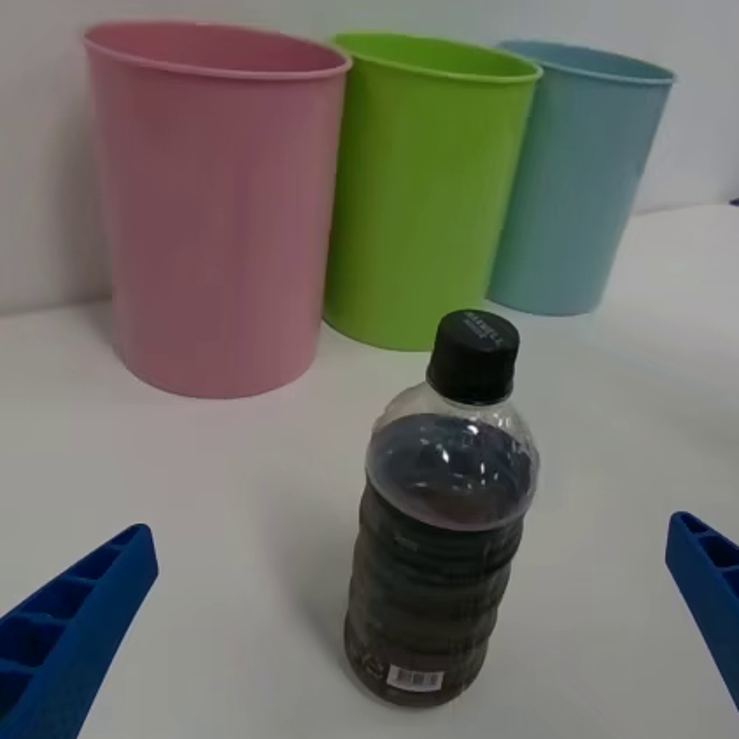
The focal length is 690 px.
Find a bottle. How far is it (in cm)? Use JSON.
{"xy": [450, 478], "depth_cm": 24.8}
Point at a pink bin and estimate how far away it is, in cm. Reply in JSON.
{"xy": [218, 179], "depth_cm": 40.5}
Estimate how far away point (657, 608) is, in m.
0.375
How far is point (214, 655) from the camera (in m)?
0.318
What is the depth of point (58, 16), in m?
0.457
